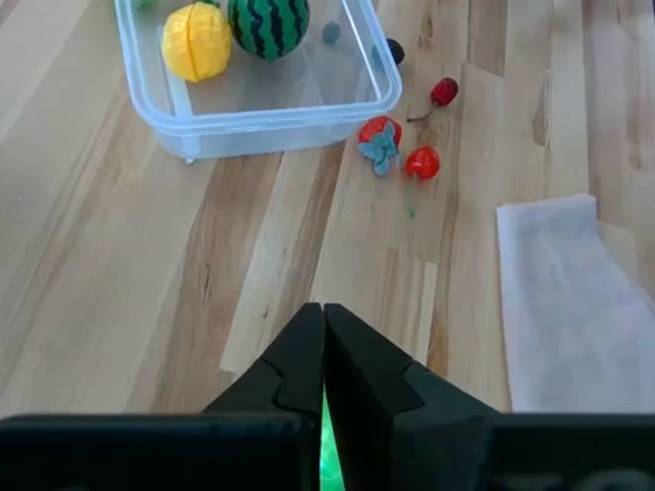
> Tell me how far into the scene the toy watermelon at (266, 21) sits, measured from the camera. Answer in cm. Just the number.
29.7
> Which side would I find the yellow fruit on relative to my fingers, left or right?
left
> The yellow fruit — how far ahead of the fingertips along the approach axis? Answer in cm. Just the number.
24.0
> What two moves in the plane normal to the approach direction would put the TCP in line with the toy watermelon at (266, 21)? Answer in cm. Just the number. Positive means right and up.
(-2.7, 9.9)
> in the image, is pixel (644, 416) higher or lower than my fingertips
lower
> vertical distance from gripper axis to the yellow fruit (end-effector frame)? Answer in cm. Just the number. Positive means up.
9.0
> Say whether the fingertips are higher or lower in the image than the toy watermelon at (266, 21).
lower
